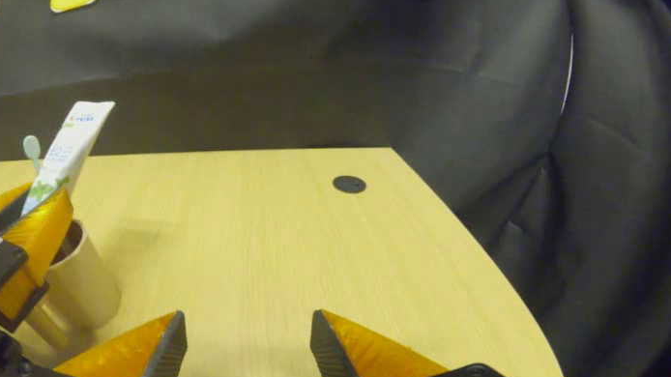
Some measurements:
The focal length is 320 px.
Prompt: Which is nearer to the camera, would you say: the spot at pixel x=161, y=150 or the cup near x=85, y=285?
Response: cup near x=85, y=285

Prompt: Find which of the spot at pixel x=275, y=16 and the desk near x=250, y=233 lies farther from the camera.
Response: spot at pixel x=275, y=16

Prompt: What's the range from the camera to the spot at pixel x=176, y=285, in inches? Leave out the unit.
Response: 10.6

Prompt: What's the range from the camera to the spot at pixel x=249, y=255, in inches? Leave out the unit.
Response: 12.8

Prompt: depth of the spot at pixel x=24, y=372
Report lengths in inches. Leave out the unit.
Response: 1.6

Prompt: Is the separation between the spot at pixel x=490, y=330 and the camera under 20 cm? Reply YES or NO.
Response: NO.

